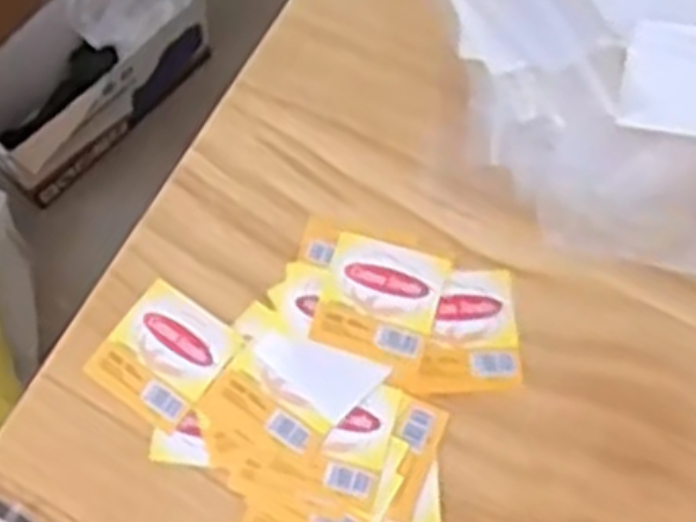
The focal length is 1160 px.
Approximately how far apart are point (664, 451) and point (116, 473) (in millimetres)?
178

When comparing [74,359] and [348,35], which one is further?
[348,35]

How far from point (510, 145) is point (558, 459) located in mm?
107

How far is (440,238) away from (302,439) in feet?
0.283

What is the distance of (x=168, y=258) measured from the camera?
1.345 feet

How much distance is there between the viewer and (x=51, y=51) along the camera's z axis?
980mm

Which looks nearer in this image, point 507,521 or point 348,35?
point 507,521

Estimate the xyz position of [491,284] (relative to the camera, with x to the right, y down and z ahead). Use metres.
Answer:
(0.048, 0.008, 0.409)

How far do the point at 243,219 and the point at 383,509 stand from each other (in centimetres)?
11.3

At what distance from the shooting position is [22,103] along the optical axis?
3.253 feet

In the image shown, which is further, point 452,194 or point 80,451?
point 452,194

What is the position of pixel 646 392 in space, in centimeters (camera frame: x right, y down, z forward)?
(9.7, 4.4, 40.0)

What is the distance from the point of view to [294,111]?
434 mm

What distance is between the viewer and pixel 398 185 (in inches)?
16.68

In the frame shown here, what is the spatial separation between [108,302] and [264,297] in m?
0.056

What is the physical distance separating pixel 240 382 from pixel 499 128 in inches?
4.92

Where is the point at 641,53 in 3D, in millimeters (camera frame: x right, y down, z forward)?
(98, -70, 416)

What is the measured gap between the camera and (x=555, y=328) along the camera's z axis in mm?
406

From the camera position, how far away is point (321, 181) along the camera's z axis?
42.4 centimetres

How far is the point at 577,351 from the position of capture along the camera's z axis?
404 millimetres

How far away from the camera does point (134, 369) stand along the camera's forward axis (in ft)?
1.295
